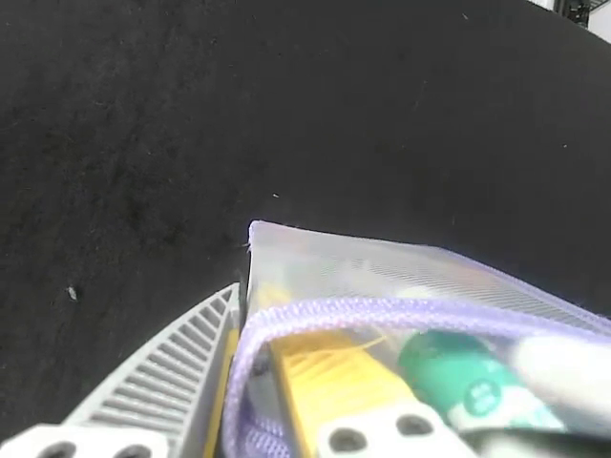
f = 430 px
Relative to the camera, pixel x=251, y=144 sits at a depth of 28.6 cm.
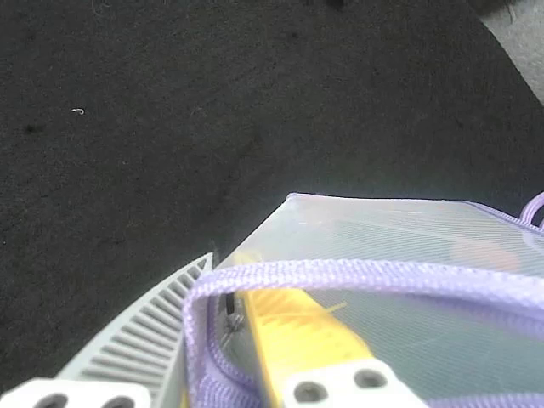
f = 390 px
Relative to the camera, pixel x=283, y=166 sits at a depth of 27.1 cm.
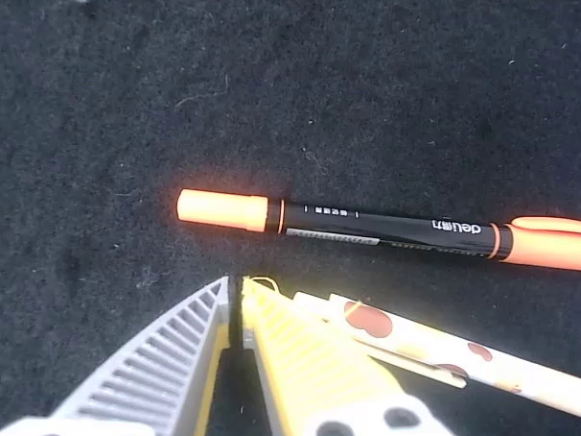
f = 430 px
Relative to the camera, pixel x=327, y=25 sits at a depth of 17.0 cm.
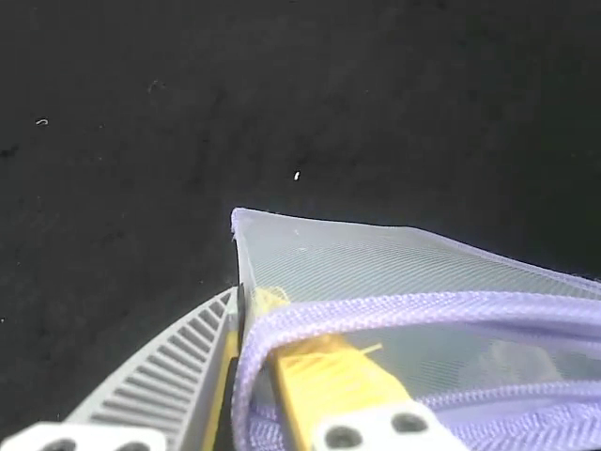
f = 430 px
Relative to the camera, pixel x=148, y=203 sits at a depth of 29.5 cm.
